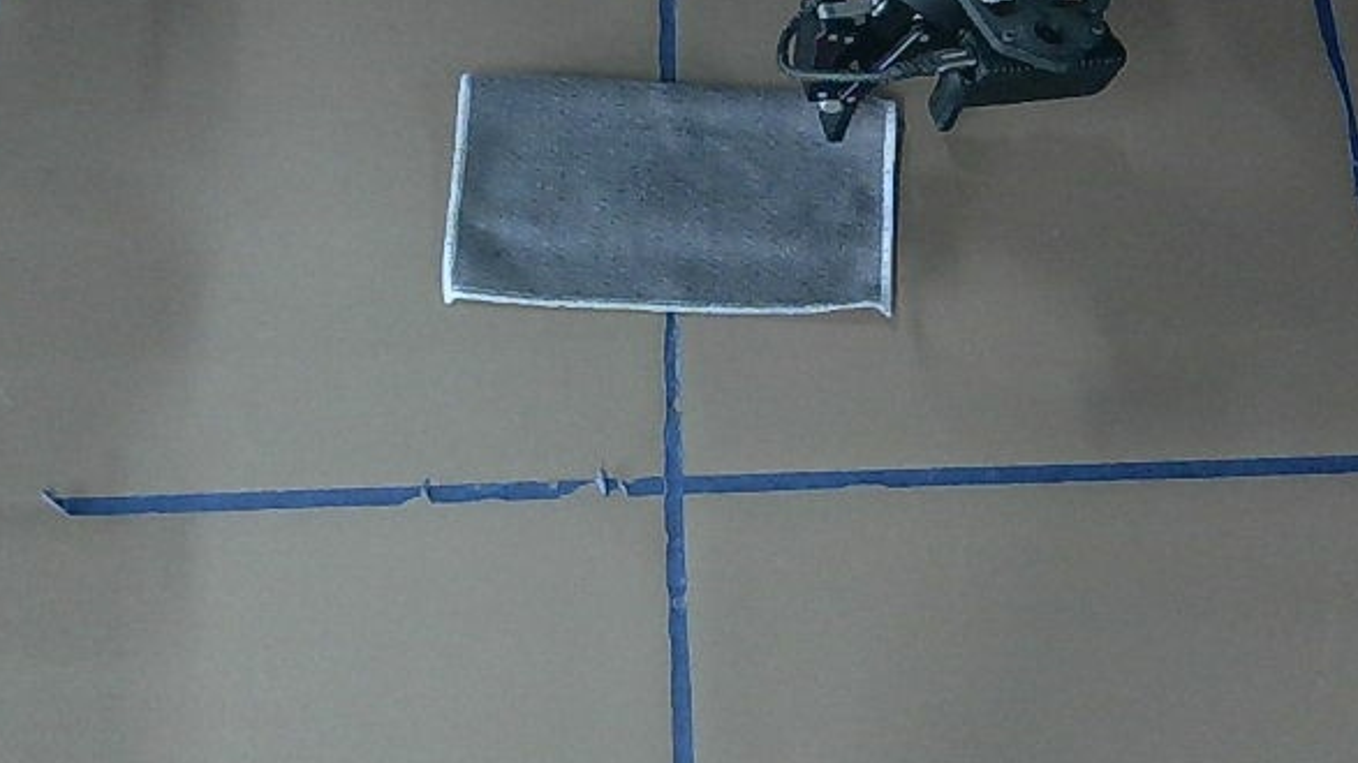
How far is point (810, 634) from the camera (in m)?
0.807
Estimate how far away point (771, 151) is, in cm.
90.7
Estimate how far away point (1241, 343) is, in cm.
88.1
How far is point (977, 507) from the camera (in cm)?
83.8
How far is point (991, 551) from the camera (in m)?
0.824
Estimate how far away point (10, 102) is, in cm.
91.0
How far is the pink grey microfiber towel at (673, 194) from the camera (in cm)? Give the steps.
Opposite edges: (450, 187), (896, 202)
Physical span ≈ 24.9 cm
Span in the image = √((896 − 450)² + (202 − 187)²) = 446 px
Focal length ≈ 1600 px
Distance = focal length × physical span ÷ span in the image = 1600 × 24.9 ÷ 446 = 89.3 cm
